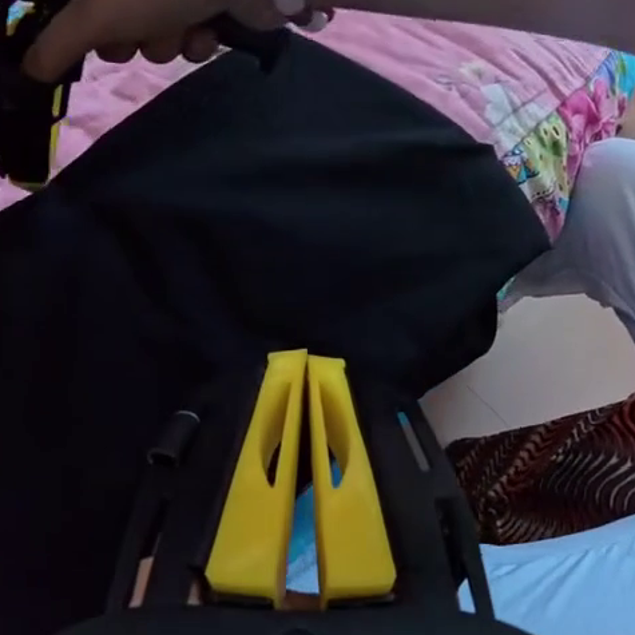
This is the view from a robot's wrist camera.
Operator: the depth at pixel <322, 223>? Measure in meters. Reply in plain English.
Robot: The depth of pixel <322, 223> is 0.279 m.
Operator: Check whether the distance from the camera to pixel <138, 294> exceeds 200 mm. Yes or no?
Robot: yes
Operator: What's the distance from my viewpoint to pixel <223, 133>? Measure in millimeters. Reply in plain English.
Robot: From where the picture was taken, pixel <223, 133> is about 314 mm away.
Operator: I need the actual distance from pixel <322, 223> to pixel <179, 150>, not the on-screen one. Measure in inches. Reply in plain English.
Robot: The distance from pixel <322, 223> to pixel <179, 150> is 6.0 in.
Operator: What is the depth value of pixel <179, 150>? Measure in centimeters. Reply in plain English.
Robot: Seen from the camera, pixel <179, 150> lies at a depth of 30.8 cm.
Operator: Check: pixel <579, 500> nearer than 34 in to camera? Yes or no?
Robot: yes
